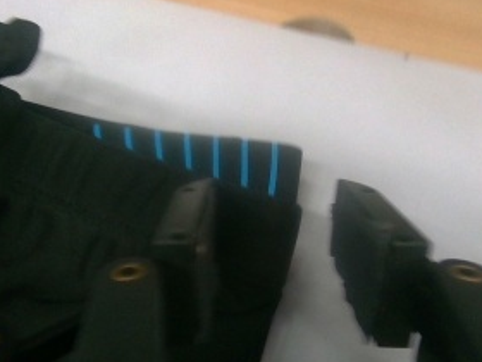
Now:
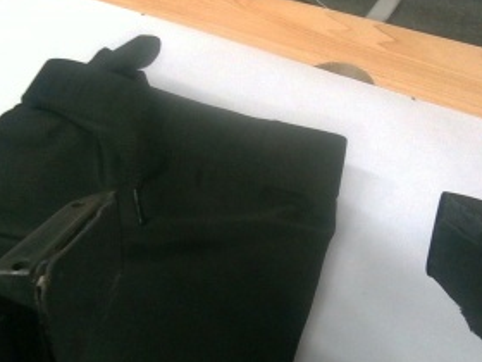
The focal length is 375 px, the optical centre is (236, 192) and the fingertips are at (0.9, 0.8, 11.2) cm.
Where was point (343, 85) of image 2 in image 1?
[314, 52]
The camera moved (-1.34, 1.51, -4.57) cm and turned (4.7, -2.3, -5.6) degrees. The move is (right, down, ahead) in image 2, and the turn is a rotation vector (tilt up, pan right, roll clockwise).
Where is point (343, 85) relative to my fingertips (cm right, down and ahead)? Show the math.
In image 1: (314, 52)
Lens distortion: small
With the camera's turn undone = (314, 52) rotated by (-4.7, 2.3, 5.6) degrees = (339, 94)
Disparity in y = 94 - 85 = 9 px, too small to triangulate
Depth by eye: about 22.9 cm
Right of the camera = (x - centre x) * depth / focal length = (343 - 236) * 22.9 / 375 = 6.5 cm
Down from the camera = (y - centre y) * depth / focal length = (85 - 192) * 22.9 / 375 = -6.5 cm
From the fingertips = (right, down, depth) - fingertips = (6.5, -6.5, 22.9) - (0.9, 0.8, 11.2) = (5.6, -7.3, 11.7) cm
If I closed now, would that point be between the fingertips? no
